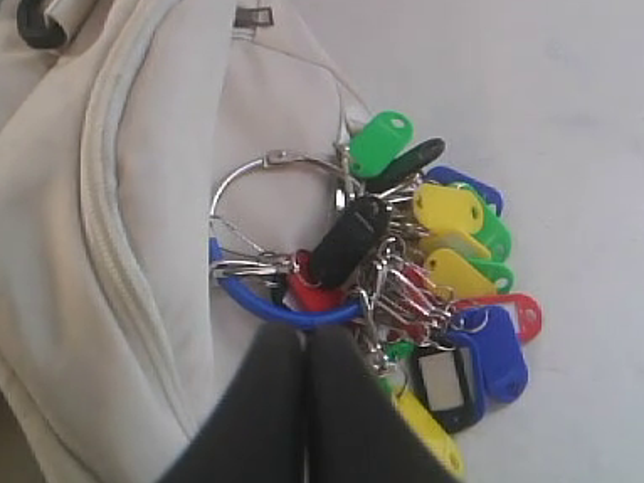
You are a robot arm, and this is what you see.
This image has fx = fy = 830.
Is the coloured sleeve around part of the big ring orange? No, it's blue.
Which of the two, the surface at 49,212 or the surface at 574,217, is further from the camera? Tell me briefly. The surface at 574,217 is further.
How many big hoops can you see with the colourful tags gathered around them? There is one big hoop.
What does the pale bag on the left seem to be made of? It seems to be made of fabric.
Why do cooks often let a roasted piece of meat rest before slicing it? Resting helps the meat hold on to more of its juices when it is cut.
